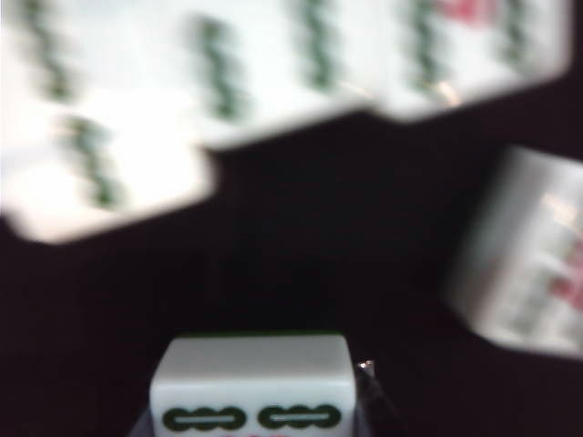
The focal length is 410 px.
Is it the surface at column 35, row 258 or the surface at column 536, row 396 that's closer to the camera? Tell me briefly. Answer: The surface at column 35, row 258.
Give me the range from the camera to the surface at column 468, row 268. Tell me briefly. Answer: About 105 millimetres.
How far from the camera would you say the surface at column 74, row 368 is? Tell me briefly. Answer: 110 millimetres.
